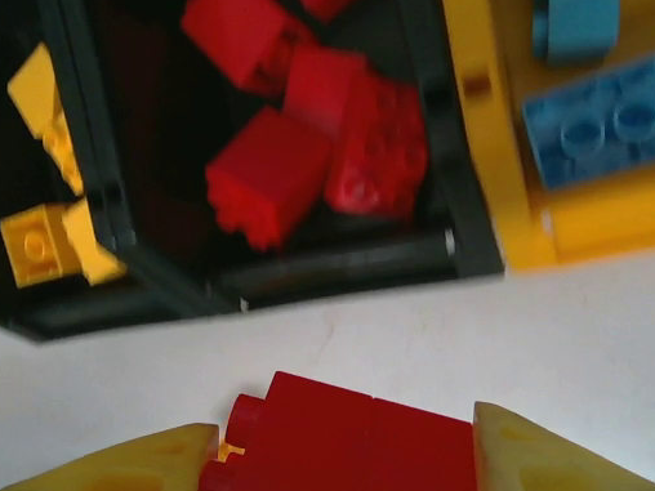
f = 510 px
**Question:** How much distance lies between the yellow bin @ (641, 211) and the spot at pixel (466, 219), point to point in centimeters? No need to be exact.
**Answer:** about 5 centimeters

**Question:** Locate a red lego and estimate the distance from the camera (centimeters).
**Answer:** (351, 463), 8 centimeters

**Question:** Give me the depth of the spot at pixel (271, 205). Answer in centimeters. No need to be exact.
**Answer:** about 19 centimeters

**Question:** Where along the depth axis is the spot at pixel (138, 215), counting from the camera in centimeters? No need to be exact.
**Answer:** about 17 centimeters

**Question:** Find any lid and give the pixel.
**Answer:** I can't spot any lid.

